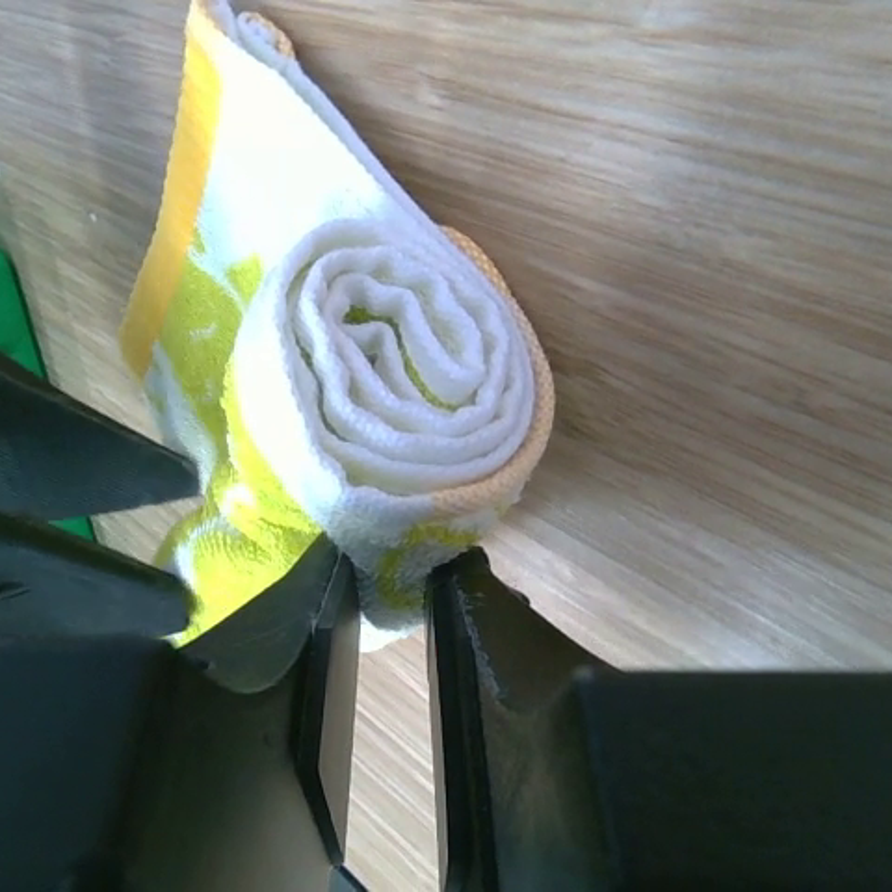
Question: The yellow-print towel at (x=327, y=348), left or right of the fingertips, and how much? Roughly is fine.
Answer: 9 mm left

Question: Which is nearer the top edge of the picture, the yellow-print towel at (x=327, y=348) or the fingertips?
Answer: the yellow-print towel at (x=327, y=348)

